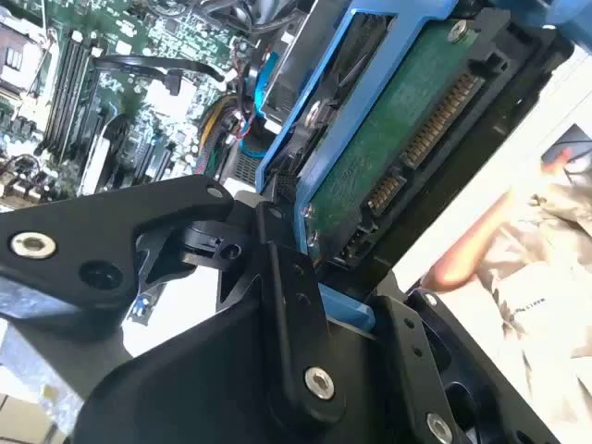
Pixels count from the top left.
[request] Give me the range from the camera to pixel 29,117. In cm, please.
[reply] Roughly 41.6 centimeters.
[request] Work out which of pixel 409,83 and pixel 57,133 is closer to the camera.
[reply] Pixel 409,83, it seems.
[request] If I'm looking through this camera, how far away is pixel 431,139? In cm, please.
[reply] Depth: 9.1 centimeters.
[request] Compute the norm of the vector from pixel 326,129 to pixel 226,117. In cm, please.
[reply] Best guess: 24.8 centimeters.
[request] Guess how far pixel 326,129 is from the lens. In cm, please.
[reply] It's roughly 14.7 centimeters from the lens.
